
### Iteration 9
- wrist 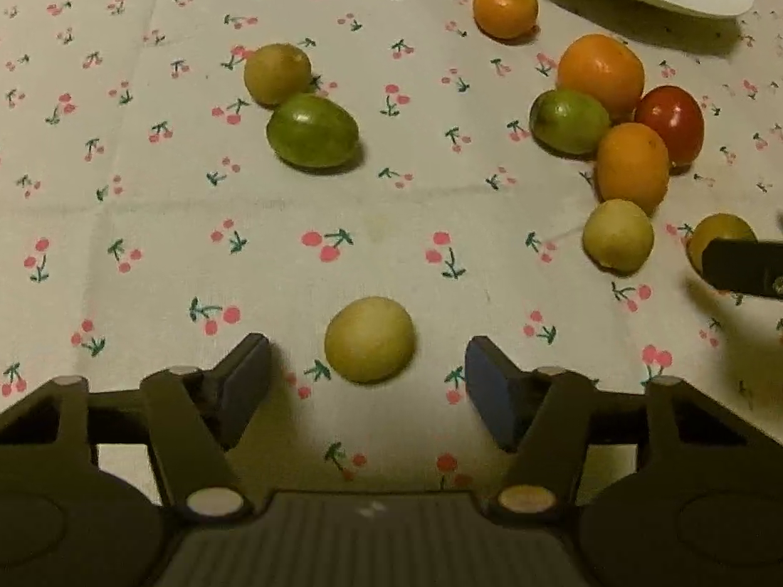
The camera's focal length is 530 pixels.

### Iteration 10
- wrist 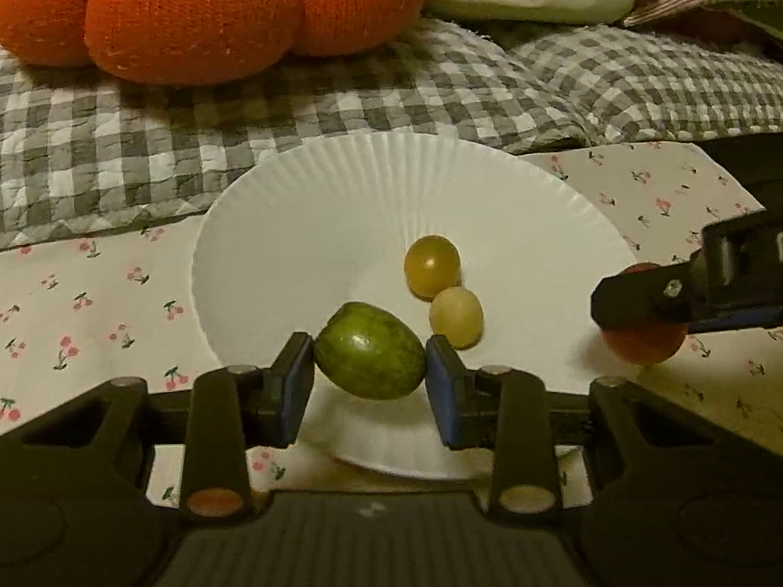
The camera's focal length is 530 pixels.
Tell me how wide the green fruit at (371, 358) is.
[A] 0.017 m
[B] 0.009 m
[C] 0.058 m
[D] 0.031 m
D
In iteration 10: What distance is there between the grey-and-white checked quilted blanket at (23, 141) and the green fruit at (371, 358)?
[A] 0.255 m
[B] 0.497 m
A
